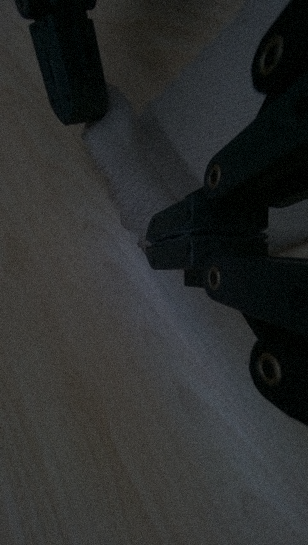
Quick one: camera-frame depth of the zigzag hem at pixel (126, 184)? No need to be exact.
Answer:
0.12 metres
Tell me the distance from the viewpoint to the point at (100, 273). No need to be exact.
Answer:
0.17 metres
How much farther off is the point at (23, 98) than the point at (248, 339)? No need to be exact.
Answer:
0.11 metres
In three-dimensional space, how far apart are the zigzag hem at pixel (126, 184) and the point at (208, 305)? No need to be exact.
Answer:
0.07 metres
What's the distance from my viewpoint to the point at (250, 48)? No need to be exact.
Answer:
0.14 metres
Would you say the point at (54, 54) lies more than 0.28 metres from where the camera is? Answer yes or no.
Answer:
no
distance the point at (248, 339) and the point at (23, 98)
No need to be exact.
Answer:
0.26 metres
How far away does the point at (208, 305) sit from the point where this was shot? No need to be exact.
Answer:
0.14 metres
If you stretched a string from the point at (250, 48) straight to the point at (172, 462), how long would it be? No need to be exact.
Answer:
0.21 metres
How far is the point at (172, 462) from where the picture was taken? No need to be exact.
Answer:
0.14 metres
